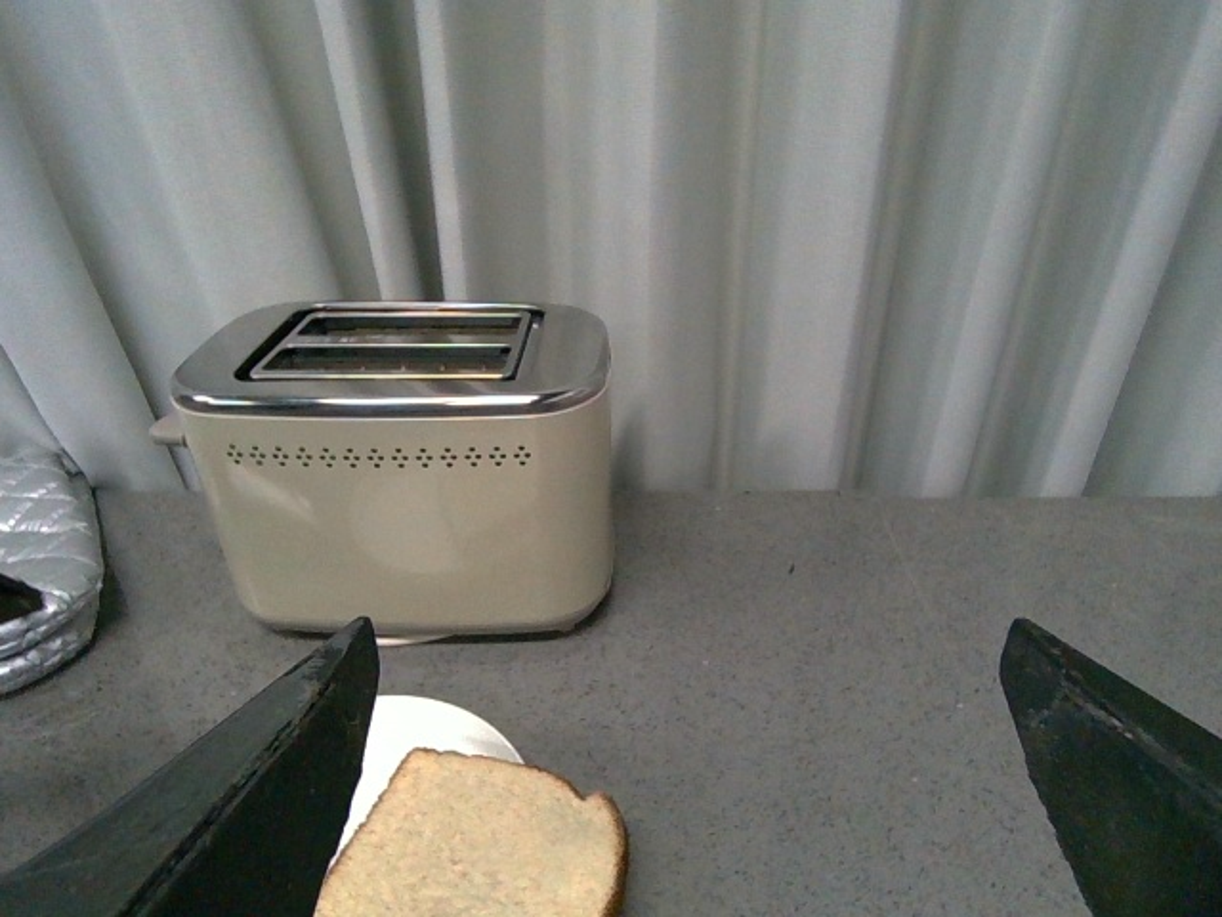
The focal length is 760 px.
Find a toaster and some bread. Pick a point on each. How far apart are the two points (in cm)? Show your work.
Toaster: at (401, 457), depth ≈ 41.8 cm
Bread: at (468, 835), depth ≈ 35.9 cm
Offset across the image ≈ 18.7 cm
Depth offset = 41.8 − 35.9 = 5.9 cm
Total distance = √(offset across the image² + depth offset²) = √(18.7² + 5.9²) = 19.6 cm
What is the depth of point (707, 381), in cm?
65.7
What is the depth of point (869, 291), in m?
0.584
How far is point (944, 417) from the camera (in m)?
0.635
